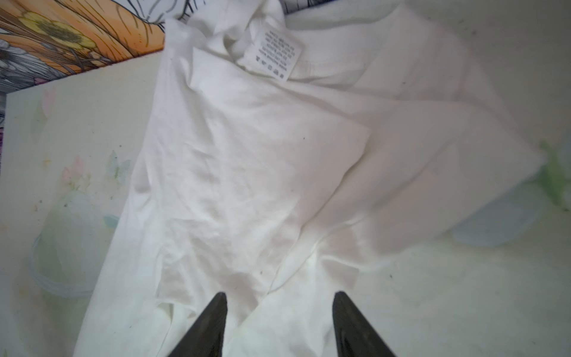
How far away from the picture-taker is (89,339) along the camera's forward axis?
0.259 meters

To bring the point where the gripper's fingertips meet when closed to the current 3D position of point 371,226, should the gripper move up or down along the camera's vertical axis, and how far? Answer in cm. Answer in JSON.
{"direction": "up", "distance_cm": 2.6}

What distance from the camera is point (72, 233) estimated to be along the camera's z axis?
28.5 cm

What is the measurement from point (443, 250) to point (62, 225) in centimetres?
45.8

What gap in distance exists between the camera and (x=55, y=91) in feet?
1.046

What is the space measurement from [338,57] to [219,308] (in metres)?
0.165

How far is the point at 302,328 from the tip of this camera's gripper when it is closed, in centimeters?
7.6

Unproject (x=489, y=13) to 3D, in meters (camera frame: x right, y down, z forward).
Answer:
(0.119, -0.094, 0.115)

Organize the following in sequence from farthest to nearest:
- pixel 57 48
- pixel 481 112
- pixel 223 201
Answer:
pixel 57 48 → pixel 223 201 → pixel 481 112

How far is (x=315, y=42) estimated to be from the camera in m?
0.154

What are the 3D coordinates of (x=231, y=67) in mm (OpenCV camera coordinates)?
(-44, -102, 182)

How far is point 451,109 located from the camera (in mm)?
119

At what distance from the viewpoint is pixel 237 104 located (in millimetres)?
178

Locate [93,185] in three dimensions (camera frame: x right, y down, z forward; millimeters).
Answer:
(-249, -4, 268)

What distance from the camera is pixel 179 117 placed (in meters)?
0.205

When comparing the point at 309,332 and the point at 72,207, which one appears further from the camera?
the point at 72,207

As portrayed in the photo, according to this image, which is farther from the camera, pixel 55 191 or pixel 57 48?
pixel 55 191

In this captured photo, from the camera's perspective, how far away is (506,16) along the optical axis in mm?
112

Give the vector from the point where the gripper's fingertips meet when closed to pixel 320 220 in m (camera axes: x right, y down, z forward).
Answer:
(0.030, -0.028, 0.054)

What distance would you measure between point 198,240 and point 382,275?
0.156 metres

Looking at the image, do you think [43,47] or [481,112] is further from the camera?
[43,47]

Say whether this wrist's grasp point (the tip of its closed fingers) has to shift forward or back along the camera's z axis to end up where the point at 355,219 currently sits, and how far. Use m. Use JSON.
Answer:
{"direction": "forward", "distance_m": 0.044}

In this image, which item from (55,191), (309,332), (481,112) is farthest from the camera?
(55,191)

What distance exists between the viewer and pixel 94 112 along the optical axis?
273 mm

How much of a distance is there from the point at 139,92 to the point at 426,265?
1.039ft

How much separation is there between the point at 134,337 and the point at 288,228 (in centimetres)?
22.2

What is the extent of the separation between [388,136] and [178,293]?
22.5cm
